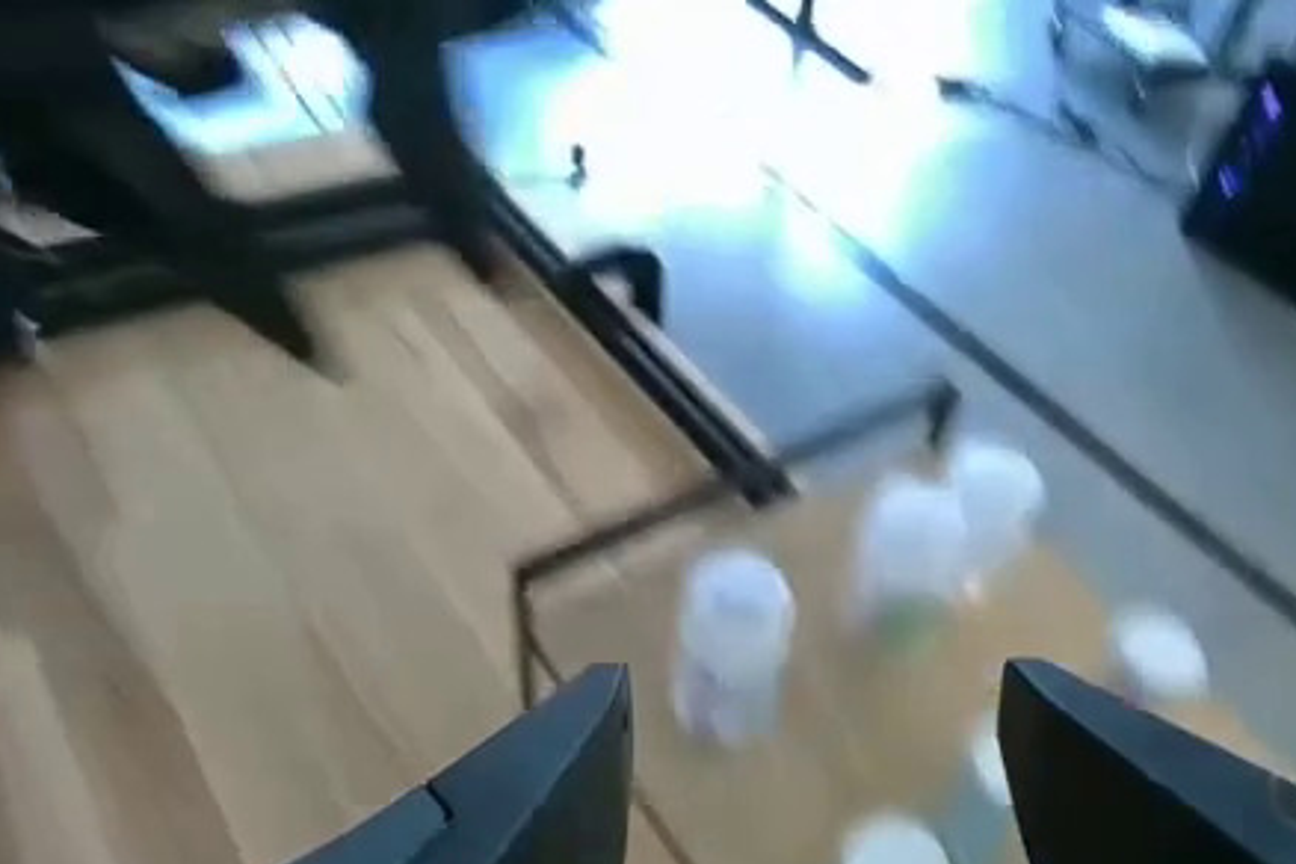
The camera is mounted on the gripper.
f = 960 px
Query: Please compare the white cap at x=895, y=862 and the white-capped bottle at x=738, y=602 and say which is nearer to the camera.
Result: the white cap
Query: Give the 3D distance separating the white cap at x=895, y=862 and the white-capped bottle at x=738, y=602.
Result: ~8.7 cm
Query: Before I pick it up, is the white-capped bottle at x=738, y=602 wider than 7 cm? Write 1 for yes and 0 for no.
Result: 0
